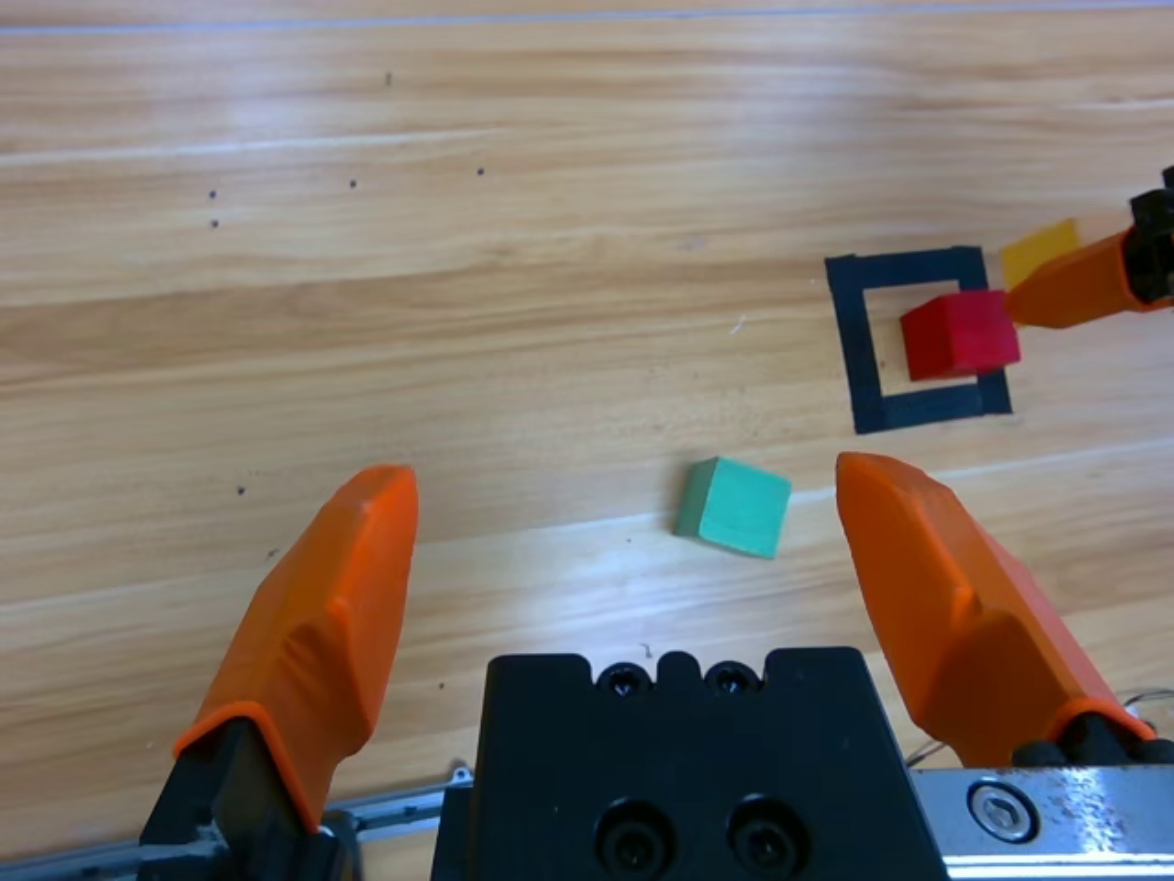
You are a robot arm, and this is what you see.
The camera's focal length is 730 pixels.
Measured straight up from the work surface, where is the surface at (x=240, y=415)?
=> 0.00 metres
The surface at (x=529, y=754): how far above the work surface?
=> 0.30 metres
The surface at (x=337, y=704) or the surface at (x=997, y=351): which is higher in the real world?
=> the surface at (x=337, y=704)
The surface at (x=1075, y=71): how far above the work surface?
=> 0.00 metres
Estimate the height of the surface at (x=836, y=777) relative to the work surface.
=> 0.31 metres
